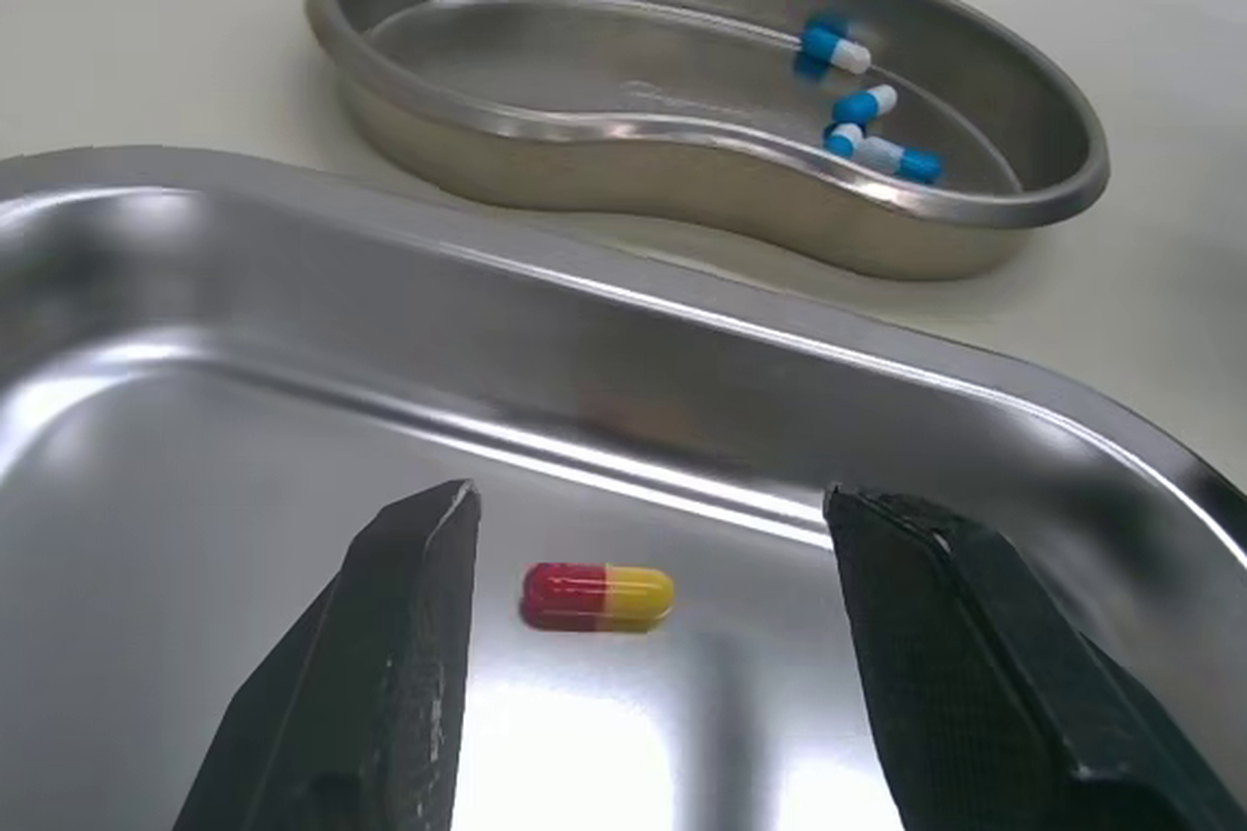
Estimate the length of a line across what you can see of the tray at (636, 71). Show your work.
Physical size ≈ 17.0 cm
Edges: (307, 9), (1107, 160)
Apparent size = √((1107 − 307)² + (160 − 9)²) = 814 px
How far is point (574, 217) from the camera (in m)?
0.176
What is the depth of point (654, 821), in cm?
10.5
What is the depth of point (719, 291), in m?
0.133
